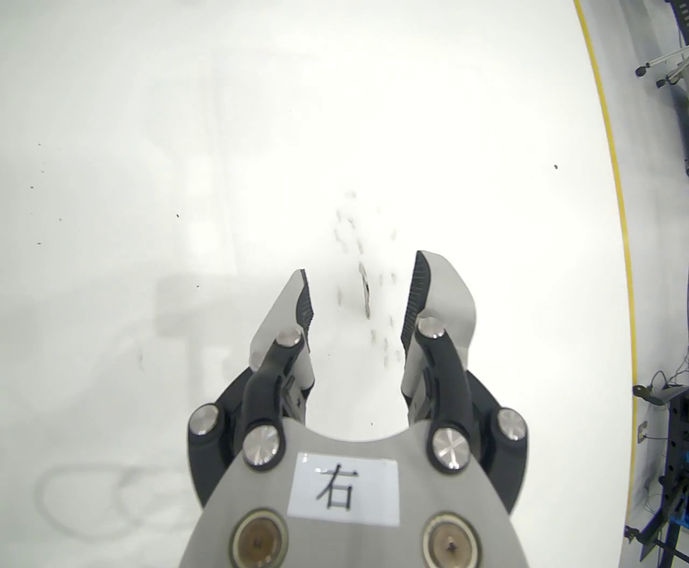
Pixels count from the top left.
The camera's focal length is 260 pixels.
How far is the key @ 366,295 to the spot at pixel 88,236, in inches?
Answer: That's roughly 6.7 inches.
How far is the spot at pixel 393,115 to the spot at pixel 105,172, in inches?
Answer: That's roughly 7.5 inches.
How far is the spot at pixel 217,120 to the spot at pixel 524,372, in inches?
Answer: That's roughly 11.3 inches.
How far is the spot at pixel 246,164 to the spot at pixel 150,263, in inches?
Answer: That's roughly 3.2 inches.
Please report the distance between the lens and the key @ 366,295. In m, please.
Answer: The camera is 0.170 meters from the key @ 366,295.
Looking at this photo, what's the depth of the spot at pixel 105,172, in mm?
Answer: Estimated at 141 millimeters.
